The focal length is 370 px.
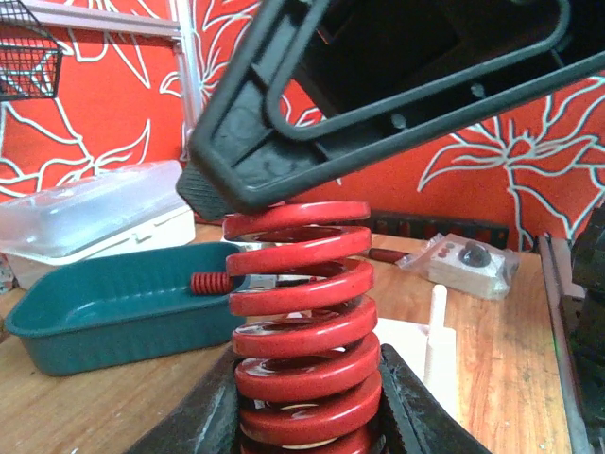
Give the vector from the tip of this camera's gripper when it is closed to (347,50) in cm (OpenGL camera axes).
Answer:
(1.2, 9.6, -3.0)

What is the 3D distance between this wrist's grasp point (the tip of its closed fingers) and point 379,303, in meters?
0.39

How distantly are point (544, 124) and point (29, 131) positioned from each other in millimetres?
823

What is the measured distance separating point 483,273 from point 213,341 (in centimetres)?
33.3

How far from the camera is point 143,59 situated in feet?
2.44

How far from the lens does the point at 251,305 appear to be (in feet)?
0.24

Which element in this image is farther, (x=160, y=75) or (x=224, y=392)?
(x=160, y=75)

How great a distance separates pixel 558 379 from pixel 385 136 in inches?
14.73

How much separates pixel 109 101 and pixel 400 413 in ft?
2.61

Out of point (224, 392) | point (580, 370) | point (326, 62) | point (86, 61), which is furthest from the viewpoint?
point (86, 61)

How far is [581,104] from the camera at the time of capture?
55.2 centimetres

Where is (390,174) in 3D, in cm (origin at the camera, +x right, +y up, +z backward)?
(16.1, 11.2, -72.7)

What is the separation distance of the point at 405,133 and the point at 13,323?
42.8cm

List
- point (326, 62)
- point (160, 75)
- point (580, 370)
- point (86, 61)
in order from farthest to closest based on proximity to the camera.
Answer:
1. point (160, 75)
2. point (86, 61)
3. point (580, 370)
4. point (326, 62)

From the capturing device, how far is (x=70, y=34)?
2.014 ft

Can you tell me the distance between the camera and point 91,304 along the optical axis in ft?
1.58

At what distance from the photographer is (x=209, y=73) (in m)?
0.83

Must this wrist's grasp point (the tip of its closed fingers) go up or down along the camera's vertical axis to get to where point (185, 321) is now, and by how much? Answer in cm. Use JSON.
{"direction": "down", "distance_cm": 5.7}

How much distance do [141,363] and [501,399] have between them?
1.152 ft

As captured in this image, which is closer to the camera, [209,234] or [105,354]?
[105,354]

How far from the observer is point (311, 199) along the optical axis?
32.55 inches

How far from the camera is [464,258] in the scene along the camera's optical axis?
0.48 metres

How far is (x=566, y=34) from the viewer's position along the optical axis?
72mm

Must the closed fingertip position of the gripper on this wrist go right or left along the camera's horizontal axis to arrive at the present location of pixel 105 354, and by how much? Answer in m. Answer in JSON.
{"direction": "left", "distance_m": 0.204}

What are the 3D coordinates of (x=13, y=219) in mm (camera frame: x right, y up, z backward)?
(-392, 16, -483)

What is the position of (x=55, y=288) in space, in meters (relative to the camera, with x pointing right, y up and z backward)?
(-0.309, -0.070, -0.444)

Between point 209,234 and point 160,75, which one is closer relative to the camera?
point 209,234
